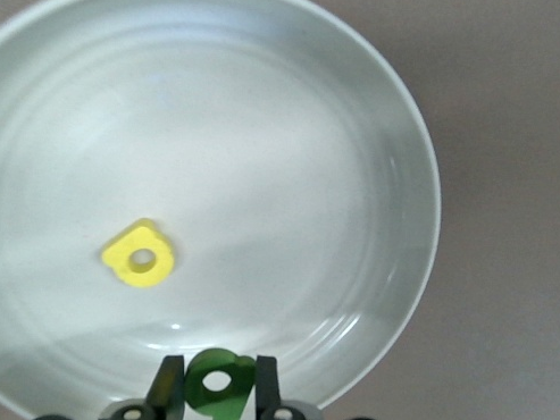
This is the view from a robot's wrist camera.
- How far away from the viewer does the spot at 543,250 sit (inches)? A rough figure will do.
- 9 inches
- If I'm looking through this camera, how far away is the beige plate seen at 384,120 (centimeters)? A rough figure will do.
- 17 centimeters
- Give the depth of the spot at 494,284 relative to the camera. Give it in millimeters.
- 237 millimeters
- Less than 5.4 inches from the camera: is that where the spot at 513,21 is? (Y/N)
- N
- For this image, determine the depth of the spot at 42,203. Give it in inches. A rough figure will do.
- 6 inches
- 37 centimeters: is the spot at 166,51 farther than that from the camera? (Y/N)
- N
